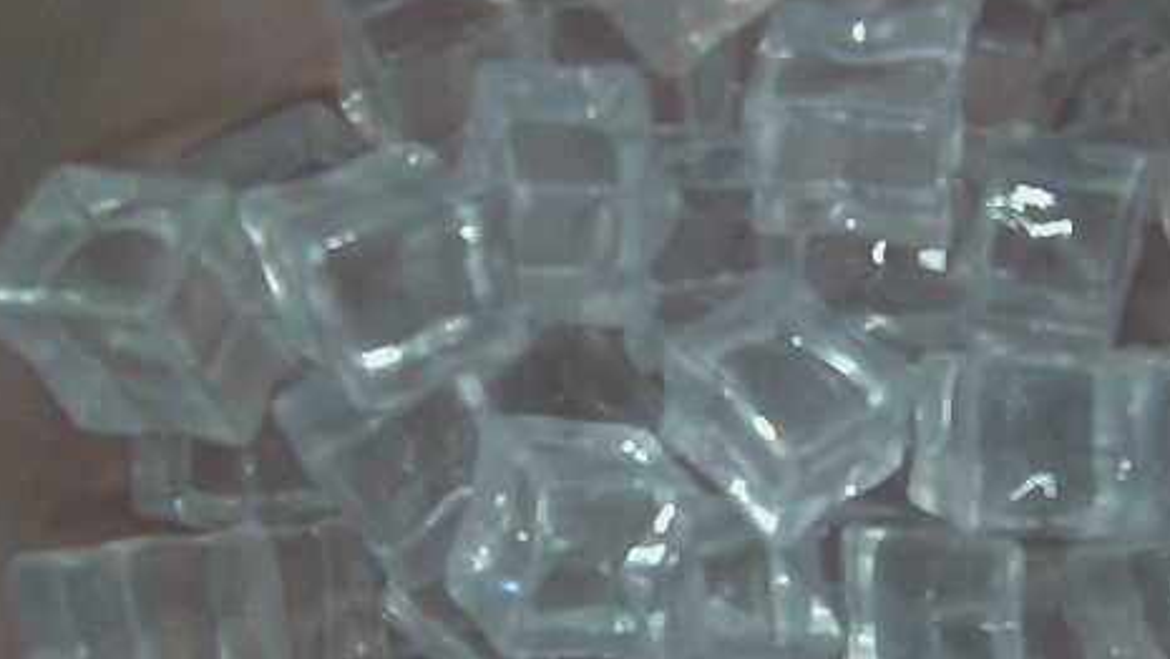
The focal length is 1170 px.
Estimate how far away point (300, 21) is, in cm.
14.6
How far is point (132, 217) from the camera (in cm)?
14.1
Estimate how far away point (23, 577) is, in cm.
14.9
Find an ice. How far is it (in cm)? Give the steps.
Pixel: (122, 280)
Endpoints: (113, 430), (137, 175)
Size in the image = √((137 − 113)² + (430 − 175)²) = 256 px
Physical size ≈ 3.3 cm
Distance from the camera = focal length × physical size ÷ size in the image = 1170 × 3.3 ÷ 256 = 15.1 cm
